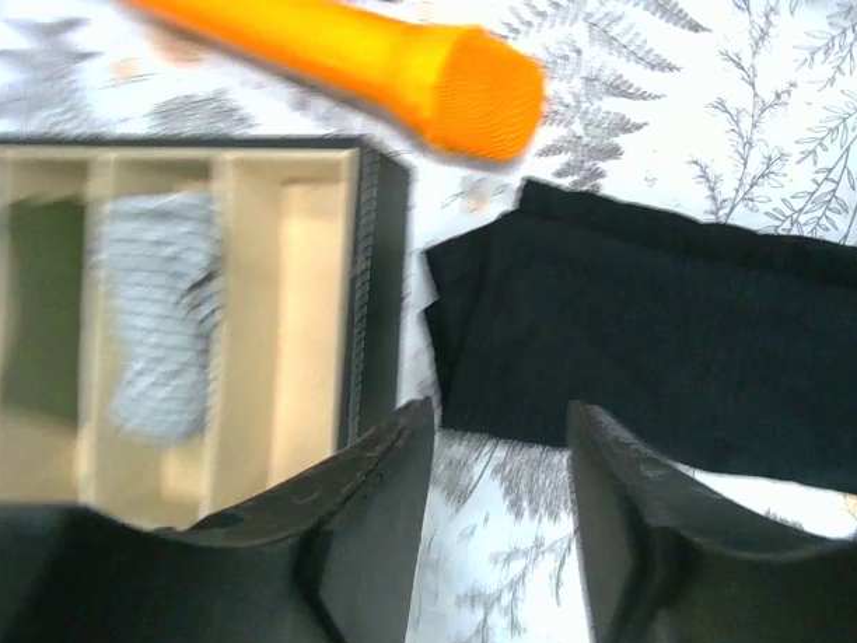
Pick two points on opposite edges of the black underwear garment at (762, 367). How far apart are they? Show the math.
Real size ~ 9.3 cm
Edge pixels: (745, 474), (783, 236)
Size in pixels = sqrt((783 - 745)**2 + (474 - 236)**2) = 241 px
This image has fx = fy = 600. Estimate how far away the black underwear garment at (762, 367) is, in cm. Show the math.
Distance = focal length * real size / size in pixels = 600 * 9.3 / 241 = 23.2 cm
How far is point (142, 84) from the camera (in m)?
0.30
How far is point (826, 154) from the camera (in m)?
0.23
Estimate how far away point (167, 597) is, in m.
0.04
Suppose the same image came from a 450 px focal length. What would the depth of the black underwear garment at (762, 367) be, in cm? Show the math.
Distance = focal length * real size / size in pixels = 450 * 9.3 / 241 = 17.4 cm
